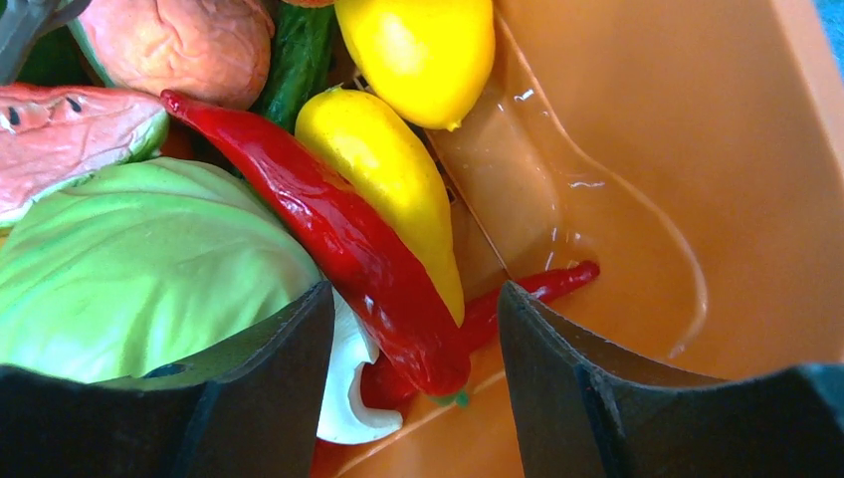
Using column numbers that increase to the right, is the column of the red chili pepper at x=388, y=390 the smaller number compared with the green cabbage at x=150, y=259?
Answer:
no
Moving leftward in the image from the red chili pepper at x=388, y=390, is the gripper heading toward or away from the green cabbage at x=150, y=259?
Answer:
toward
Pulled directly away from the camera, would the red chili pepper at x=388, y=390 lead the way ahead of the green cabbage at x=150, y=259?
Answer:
yes
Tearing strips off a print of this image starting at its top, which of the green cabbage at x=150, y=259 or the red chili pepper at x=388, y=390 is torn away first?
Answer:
the green cabbage
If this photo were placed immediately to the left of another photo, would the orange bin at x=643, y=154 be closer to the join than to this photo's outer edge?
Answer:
yes
